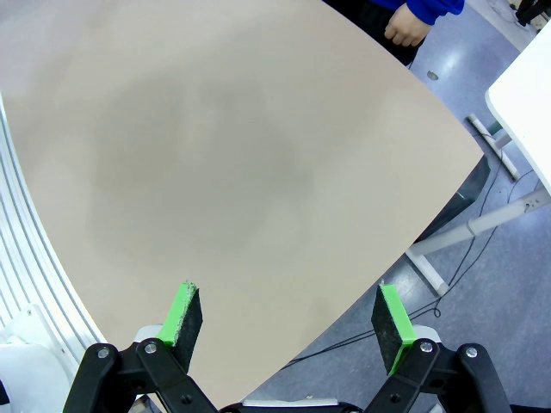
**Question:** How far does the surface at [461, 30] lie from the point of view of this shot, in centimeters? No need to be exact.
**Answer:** 196 cm

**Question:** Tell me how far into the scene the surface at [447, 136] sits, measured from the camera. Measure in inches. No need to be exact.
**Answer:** 17 in

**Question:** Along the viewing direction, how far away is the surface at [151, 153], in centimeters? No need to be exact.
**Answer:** 37 cm

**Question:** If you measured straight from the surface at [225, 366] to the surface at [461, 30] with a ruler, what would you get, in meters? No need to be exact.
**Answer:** 2.87 m

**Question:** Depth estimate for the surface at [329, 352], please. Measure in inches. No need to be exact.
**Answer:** 46 in

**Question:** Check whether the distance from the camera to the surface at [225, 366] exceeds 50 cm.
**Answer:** No

